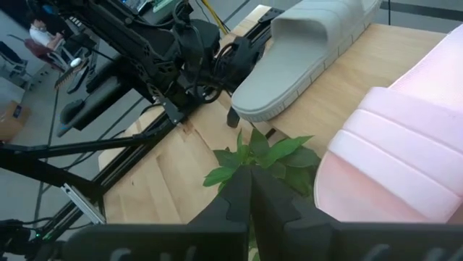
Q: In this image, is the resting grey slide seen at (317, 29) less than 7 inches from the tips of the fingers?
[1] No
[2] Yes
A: [1] No
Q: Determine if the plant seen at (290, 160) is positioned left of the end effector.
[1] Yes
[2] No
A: [2] No
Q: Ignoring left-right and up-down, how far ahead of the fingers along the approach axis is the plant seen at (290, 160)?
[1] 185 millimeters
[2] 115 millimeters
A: [2] 115 millimeters
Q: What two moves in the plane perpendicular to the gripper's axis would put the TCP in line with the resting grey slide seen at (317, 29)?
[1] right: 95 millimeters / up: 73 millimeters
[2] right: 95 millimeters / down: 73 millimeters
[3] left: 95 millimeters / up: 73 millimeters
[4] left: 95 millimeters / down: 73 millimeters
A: [1] right: 95 millimeters / up: 73 millimeters
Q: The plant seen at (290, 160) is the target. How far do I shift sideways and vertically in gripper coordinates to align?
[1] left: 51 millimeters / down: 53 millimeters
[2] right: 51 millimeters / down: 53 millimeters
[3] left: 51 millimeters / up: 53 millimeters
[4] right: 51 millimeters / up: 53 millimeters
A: [2] right: 51 millimeters / down: 53 millimeters
